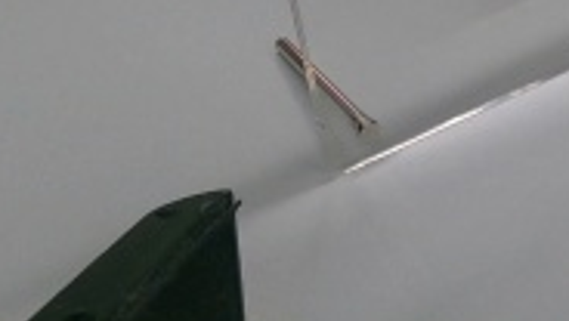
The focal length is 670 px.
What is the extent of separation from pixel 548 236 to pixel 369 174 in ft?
0.208

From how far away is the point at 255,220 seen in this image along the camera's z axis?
222 mm

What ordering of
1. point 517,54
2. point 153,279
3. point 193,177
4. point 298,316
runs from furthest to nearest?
point 517,54
point 193,177
point 298,316
point 153,279

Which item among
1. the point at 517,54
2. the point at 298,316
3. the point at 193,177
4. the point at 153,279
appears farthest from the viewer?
the point at 517,54

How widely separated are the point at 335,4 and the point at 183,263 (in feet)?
0.545

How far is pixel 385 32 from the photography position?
26.6 cm

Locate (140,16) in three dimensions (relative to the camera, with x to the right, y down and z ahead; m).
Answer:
(-0.057, -0.060, 0.300)

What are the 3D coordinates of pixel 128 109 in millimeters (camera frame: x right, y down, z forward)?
(-55, -18, 264)

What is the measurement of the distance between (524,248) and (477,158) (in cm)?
3.9

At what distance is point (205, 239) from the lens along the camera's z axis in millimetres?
88

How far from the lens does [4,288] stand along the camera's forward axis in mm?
219

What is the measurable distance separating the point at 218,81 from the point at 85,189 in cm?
6.3

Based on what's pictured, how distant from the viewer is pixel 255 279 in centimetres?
20.7

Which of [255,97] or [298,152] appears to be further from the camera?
[255,97]

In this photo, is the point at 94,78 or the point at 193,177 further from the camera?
the point at 94,78

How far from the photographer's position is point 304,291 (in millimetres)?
202

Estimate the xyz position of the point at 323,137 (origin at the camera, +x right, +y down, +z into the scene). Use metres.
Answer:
(0.015, -0.008, 0.242)

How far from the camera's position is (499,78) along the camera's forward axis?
25.0cm

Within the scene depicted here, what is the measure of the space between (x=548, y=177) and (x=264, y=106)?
0.350ft

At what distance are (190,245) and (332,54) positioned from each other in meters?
0.195

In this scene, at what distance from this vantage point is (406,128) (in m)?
0.240

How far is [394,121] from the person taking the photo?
243mm
